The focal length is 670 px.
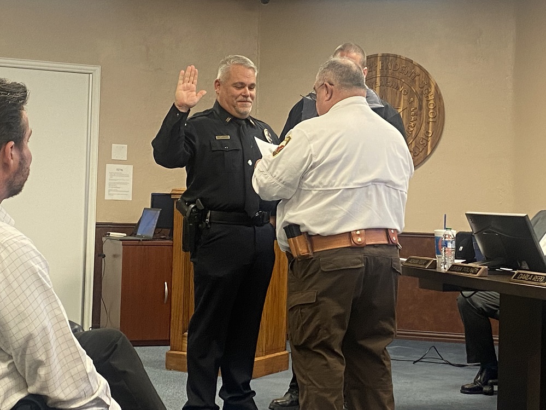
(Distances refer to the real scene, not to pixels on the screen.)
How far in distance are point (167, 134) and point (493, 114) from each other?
3.22m

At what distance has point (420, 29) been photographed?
17.1ft

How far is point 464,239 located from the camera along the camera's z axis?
11.3ft

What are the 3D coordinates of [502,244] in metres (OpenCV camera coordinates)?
(0.96, 0.16, 2.79)

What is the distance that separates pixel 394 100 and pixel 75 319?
3.04 meters

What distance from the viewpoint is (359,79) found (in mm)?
2445

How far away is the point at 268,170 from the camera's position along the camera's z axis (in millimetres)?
2352

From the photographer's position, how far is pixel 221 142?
9.63 ft

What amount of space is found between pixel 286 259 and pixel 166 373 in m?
0.99

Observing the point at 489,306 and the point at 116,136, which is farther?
the point at 116,136

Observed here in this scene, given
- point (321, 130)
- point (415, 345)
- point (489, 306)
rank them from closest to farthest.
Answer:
point (321, 130) < point (489, 306) < point (415, 345)

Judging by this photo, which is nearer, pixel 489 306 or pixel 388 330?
pixel 388 330

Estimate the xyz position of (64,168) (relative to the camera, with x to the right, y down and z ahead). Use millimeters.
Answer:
(-1625, -281, 5203)

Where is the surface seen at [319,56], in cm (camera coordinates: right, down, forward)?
(37, -119, 534)

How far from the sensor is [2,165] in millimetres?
1439

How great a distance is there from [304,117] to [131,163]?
240 cm

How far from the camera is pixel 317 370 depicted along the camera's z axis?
2.27 m

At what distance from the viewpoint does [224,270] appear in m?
2.83

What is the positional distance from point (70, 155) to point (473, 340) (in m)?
3.29

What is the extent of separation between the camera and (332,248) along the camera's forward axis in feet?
7.54

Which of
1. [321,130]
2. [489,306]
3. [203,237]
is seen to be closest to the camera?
[321,130]

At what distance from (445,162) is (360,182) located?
10.0ft

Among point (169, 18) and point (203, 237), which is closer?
point (203, 237)
